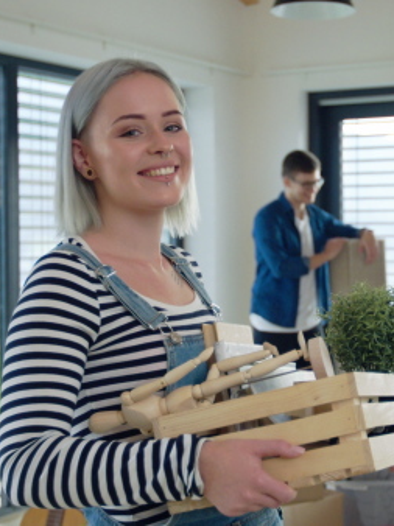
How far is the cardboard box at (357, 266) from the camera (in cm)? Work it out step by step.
Edge pixels: (347, 241), (347, 293)
True size ≈ 26.7 cm
Apparent size = 293 - 241 = 52 px
Focal length ≈ 890 px
Distance = focal length · true size / apparent size = 890 · 26.7 / 52 = 457.0 cm
